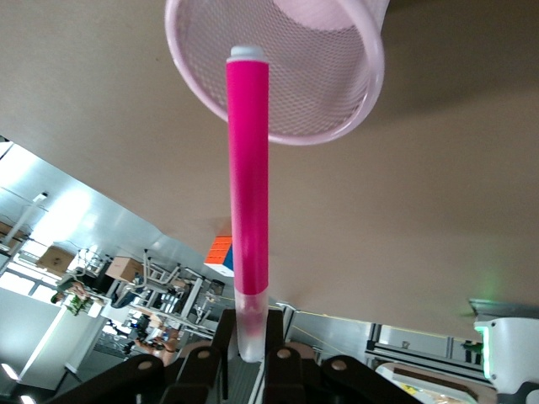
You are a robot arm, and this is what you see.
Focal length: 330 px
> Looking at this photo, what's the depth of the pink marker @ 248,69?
approx. 9.5 cm
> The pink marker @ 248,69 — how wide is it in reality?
approx. 1.3 cm
